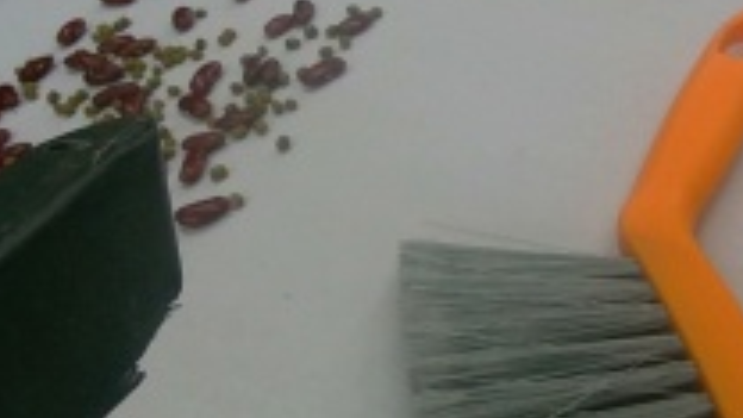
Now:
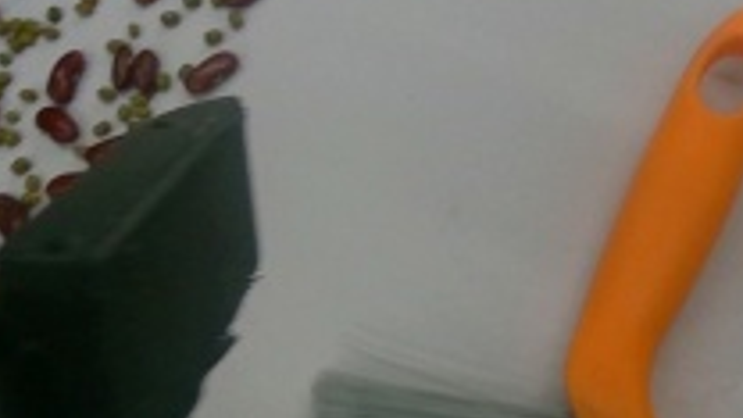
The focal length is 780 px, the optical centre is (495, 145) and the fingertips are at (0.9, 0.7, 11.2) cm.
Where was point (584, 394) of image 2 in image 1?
[639, 234]
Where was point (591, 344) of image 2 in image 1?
[642, 200]
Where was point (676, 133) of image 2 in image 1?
[705, 71]
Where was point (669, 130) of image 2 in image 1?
[699, 71]
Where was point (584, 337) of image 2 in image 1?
[636, 196]
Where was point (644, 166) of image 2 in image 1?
[680, 97]
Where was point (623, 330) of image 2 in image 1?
[670, 193]
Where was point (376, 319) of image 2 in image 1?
[451, 214]
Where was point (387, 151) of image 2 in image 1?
[463, 114]
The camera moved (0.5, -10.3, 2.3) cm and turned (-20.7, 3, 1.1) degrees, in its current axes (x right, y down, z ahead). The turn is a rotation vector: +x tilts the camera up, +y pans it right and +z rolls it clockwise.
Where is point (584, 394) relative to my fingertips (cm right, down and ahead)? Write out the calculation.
In image 1: (639, 234)
Lens distortion: small
Corrected for the turn = (639, 234) rotated by (20.7, -3, -1.1) degrees = (599, -54)
Shift in y = -54 − 394 = -448 px
Pixels from centre = -54 − 145 = -199 px
Depth = (focal length × move down − pixels from centre × move ahead) ÷ shift = (780 × (-10.3) − (-199) × 2.3) ÷ (-448) = (-8034 − (-457.7)) ÷ (-448) = -7576.3 ÷ (-448) = 16.9 cm
Right of the camera = (x − centre x) × depth ÷ focal length = (584 − 495) × 16.9 ÷ 780 = 1.9 cm
Down from the camera = (y − centre y) × depth ÷ focal length = (394 − 145) × 16.9 ÷ 780 = 5.4 cm
From the fingertips = (right, down, depth) − fingertips = (1.9, 5.4, 16.9) − (0.9, 0.7, 11.2) = (1.0, 4.7, 5.7) cm
Between the fingers? no
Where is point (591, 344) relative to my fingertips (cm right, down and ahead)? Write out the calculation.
In image 1: (642, 200)
Lens distortion: small
Corrected for the turn = (642, 200) rotated by (20.7, -3, -1.1) degrees = (603, -90)
Shift in y = -90 − 344 = -434 px
Pixels from centre = -90 − 145 = -235 px
Depth = (focal length × move down − pixels from centre × move ahead) ÷ shift = (780 × (-10.3) − (-235) × 2.3) ÷ (-434) = (-8034 − (-540.5)) ÷ (-434) = -7493.5 ÷ (-434) = 17.3 cm
Right of the camera = (x − centre x) × depth ÷ focal length = (591 − 495) × 17.3 ÷ 780 = 2.1 cm
Down from the camera = (y − centre y) × depth ÷ focal length = (344 − 145) × 17.3 ÷ 780 = 4.4 cm
From the fingertips = (right, down, depth) − fingertips = (2.1, 4.4, 17.3) − (0.9, 0.7, 11.2) = (1.2, 3.7, 6.1) cm
Between the fingers? no
